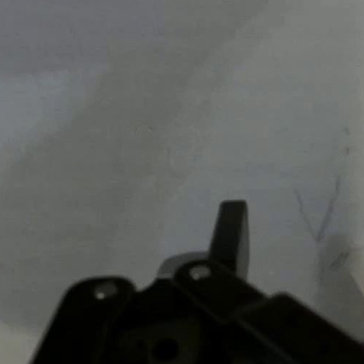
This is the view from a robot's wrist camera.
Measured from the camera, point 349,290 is 20 centimeters away.
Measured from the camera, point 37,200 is 33 centimeters away.
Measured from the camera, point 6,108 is 37 centimeters away.
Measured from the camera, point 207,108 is 27 centimeters away.
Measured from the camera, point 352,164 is 22 centimeters away.
